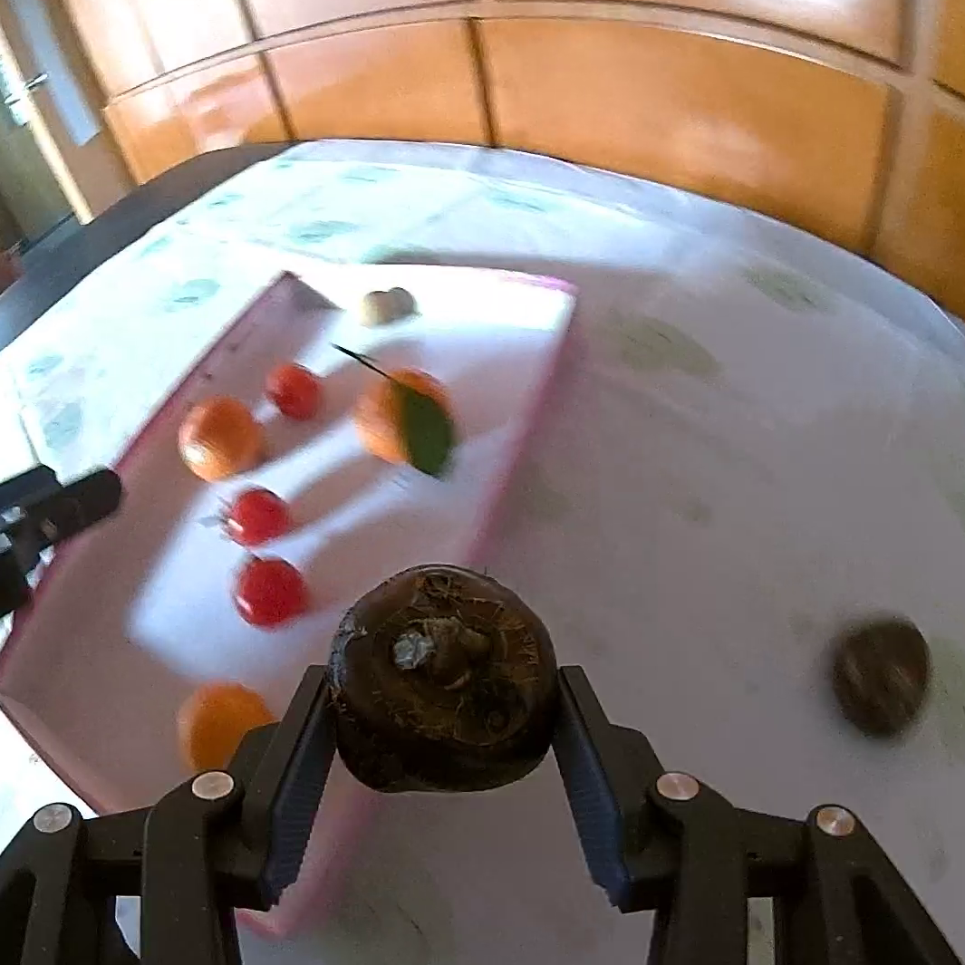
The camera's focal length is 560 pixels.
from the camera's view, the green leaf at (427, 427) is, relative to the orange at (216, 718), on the right.
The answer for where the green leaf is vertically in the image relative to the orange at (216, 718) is up.
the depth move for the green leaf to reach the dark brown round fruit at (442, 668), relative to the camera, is closer
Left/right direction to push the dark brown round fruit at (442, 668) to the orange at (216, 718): left.
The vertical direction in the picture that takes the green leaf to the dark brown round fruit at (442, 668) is down.
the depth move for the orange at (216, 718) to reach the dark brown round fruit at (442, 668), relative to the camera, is closer
